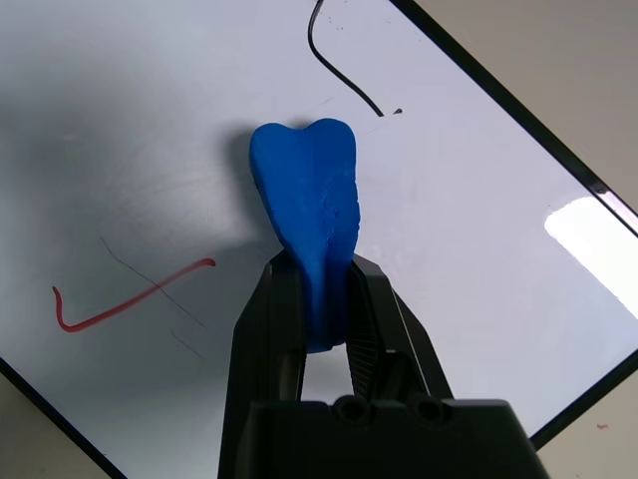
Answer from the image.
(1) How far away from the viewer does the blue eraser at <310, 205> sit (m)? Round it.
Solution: 0.13 m
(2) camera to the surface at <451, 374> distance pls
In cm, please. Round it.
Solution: 19 cm
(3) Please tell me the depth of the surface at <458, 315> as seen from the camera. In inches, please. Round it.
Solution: 7 in
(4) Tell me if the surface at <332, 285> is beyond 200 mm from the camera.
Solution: No
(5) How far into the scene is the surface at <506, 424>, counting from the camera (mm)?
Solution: 61 mm
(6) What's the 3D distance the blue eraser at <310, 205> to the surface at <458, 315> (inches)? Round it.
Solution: 4 in
